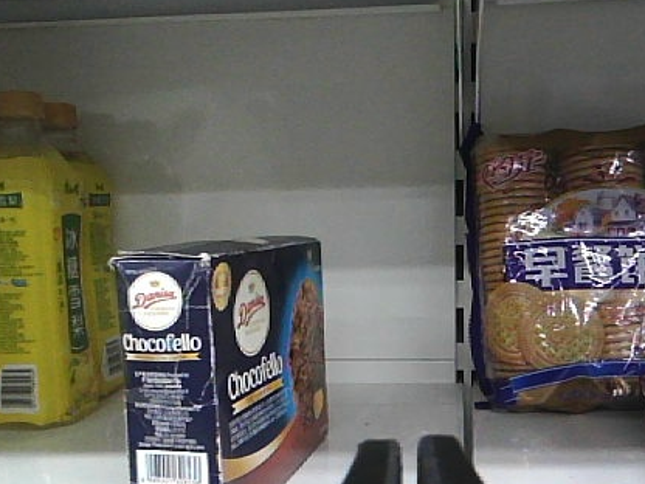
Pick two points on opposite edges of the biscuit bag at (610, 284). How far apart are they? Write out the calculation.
True size ~ 17.7 cm
Edges: (602, 132), (618, 405)
Size in the image = sqrt((618 - 602)**2 + (405 - 132)**2) = 273 px
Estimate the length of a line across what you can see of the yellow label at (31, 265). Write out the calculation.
True size ~ 16.9 cm
Edges: (22, 156), (44, 423)
Size in the image = sqrt((44 - 22)**2 + (423 - 156)**2) = 268 px
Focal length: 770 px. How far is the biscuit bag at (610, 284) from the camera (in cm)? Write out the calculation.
Distance = focal length * true size / size in the image = 770 * 17.7 / 273 = 49.9 cm
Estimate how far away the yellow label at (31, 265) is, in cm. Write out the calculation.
Distance = focal length * true size / size in the image = 770 * 16.9 / 268 = 48.6 cm
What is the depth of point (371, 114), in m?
0.576
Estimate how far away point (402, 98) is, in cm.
57.2
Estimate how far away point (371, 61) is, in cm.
57.0
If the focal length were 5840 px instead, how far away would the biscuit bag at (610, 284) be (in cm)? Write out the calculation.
Distance = focal length * true size / size in the image = 5840 * 17.7 / 273 = 378.6 cm
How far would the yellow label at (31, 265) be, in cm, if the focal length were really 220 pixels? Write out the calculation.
Distance = focal length * true size / size in the image = 220 * 16.9 / 268 = 13.9 cm
